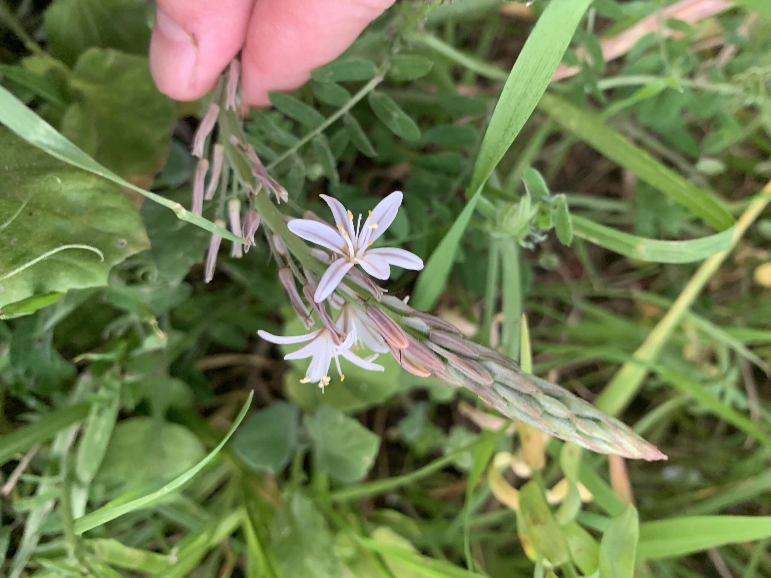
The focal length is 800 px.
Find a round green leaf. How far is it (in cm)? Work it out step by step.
Location: (342, 444)
Opposite edges: (315, 413), (366, 473)
Apparent size = √((366 - 315)² + (473 - 413)²) = 79 px
Physical size ≈ 2.1 cm
Distance = focal length · physical size / apparent size = 800 · 2.1 / 79 = 21.3 cm
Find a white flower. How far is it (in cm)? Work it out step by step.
Location: (356, 243)
Opposite edges: (294, 233), (416, 255)
Apparent size = √((416 - 294)² + (255 - 233)²) = 124 px
Physical size ≈ 2.2 cm
Distance = focal length · physical size / apparent size = 800 · 2.2 / 124 = 14.2 cm
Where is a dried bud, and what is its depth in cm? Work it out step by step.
Location: (261, 171)
Opposite edges: (233, 136), (284, 202)
Apparent size = √((284 - 233)² + (202 - 136)²) = 83 px
Physical size ≈ 1.5 cm
Distance = focal length · physical size / apparent size = 800 · 1.5 / 83 = 14.5 cm
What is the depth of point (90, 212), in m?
0.163
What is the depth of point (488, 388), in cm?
14.3
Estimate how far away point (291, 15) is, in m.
0.159
